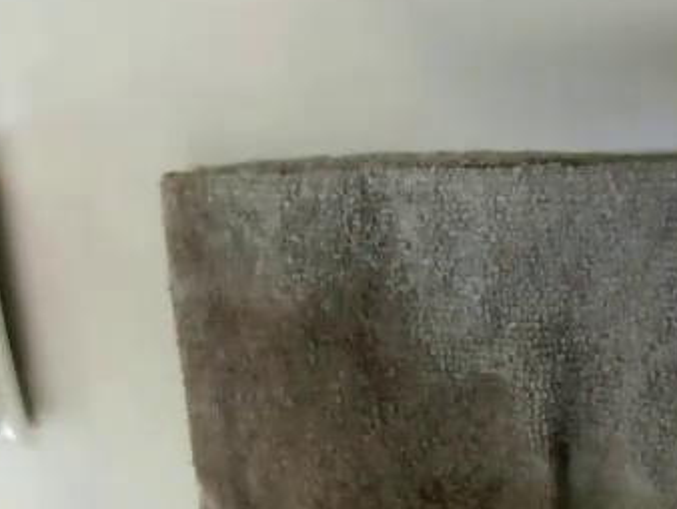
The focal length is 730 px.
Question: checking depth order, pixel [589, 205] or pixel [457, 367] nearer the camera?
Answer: pixel [589, 205]

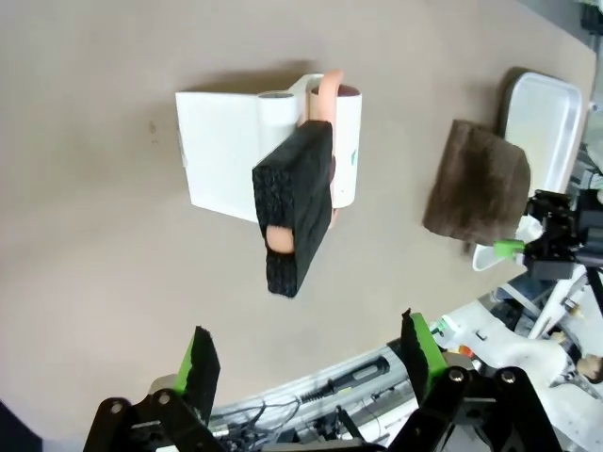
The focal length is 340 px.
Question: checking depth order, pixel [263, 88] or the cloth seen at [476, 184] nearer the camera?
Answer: pixel [263, 88]

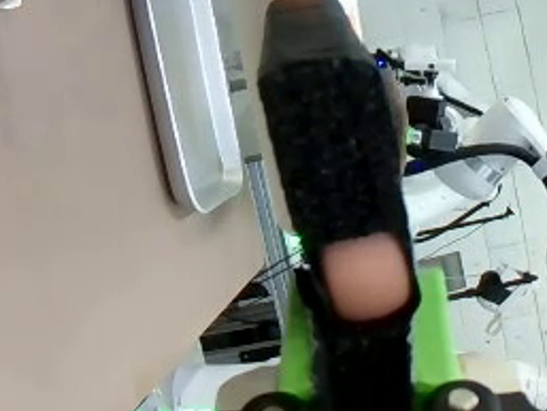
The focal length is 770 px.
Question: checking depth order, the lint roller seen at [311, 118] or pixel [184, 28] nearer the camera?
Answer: lint roller seen at [311, 118]

